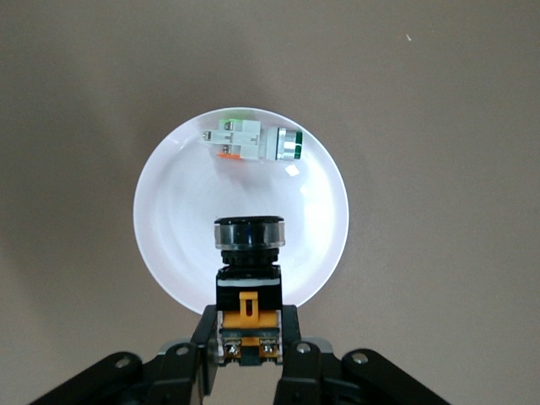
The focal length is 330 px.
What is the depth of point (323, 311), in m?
0.302
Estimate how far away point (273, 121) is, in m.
0.274
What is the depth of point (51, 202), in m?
0.303
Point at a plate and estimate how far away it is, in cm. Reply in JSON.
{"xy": [190, 187], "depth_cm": 29.4}
